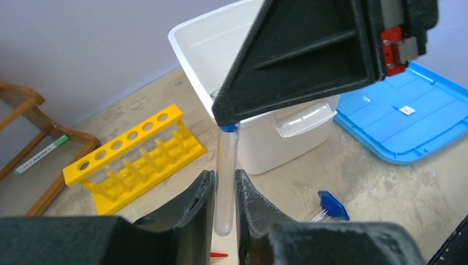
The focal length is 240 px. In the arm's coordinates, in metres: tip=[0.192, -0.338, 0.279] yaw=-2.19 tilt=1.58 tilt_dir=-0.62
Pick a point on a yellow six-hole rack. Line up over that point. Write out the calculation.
Yellow six-hole rack: pixel (127, 182)
Going straight down, the gripper lands at: (225, 173)
Error right in the image ~ -0.248 m
Error up in the image ~ 0.155 m (measured parallel to the ground, though from here the point appears below the landing spot)
Image right, in the arm's axes = (cos(yaw), sin(yaw)) = (cos(-2.19), sin(-2.19)) = (-0.580, -0.814)
Image up, in the arm's axes = (-sin(yaw), cos(yaw)) = (0.814, -0.580)
Move = error right * image right + error up * image up = -0.248 * (-0.580, -0.814) + 0.155 * (0.814, -0.580) = (0.270, 0.112) m
New position = tip + move = (0.192, -0.338) + (0.270, 0.112) = (0.462, -0.226) m
Length of the move = sqrt(0.270**2 + 0.112**2) = 0.292 m
Lined up already (within 0.02 m)? 0.292 >= 0.02, so no
